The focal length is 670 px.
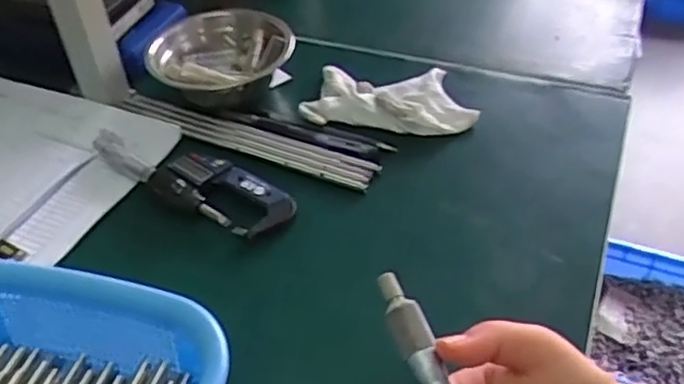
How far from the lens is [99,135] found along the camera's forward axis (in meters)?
0.56

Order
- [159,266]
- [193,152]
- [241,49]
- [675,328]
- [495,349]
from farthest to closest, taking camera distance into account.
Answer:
[675,328], [241,49], [193,152], [159,266], [495,349]

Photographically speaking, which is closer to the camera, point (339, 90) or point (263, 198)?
point (263, 198)

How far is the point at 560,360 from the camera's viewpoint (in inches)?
12.32

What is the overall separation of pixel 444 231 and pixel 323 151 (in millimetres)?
122

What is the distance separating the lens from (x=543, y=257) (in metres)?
0.47

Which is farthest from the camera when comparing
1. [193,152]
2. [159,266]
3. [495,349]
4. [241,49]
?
[241,49]

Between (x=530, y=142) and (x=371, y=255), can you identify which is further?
(x=530, y=142)

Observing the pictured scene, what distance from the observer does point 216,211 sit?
49.2cm

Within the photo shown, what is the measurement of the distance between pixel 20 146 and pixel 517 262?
0.42 m

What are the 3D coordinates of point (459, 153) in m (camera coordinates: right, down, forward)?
(0.093, -0.030, 0.533)

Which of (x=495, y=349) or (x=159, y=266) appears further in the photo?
(x=159, y=266)

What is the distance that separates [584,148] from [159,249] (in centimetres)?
33.2

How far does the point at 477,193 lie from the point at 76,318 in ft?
0.95

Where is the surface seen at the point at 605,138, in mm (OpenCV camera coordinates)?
(209, -42, 532)

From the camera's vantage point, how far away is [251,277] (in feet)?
1.48

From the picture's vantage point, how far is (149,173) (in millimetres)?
522

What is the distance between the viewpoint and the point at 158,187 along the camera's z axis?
0.51 m

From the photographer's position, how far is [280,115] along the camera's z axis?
1.897 ft

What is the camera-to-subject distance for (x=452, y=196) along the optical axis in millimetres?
502

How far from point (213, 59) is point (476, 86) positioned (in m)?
0.24

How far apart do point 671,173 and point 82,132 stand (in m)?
1.49

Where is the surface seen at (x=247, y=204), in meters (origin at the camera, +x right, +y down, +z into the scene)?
(-0.070, 0.009, 0.497)
